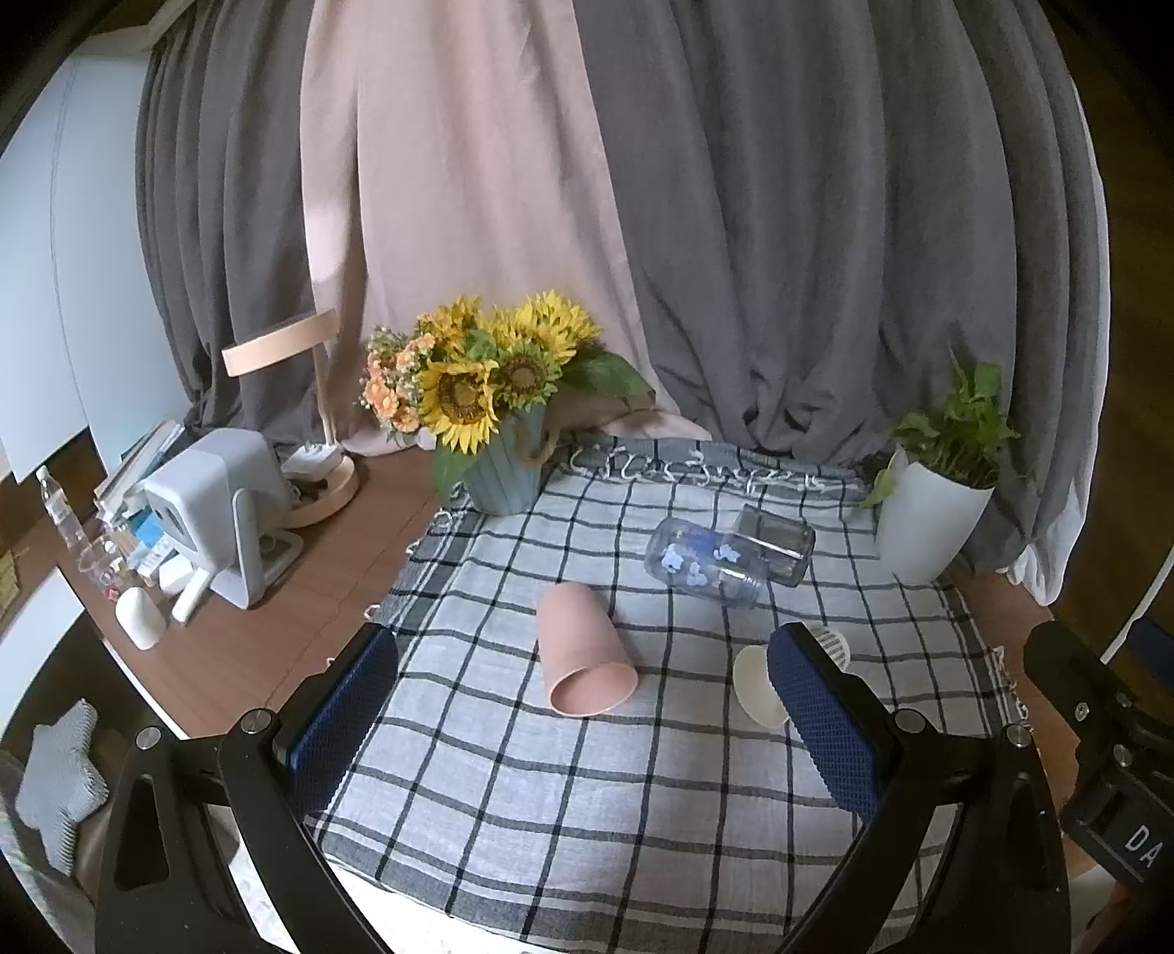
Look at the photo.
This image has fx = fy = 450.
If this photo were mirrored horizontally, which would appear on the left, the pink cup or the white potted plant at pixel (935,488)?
the white potted plant
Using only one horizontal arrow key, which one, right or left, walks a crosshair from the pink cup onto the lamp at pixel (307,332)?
left
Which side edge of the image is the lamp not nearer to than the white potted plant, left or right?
right
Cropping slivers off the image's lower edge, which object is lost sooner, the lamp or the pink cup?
the pink cup
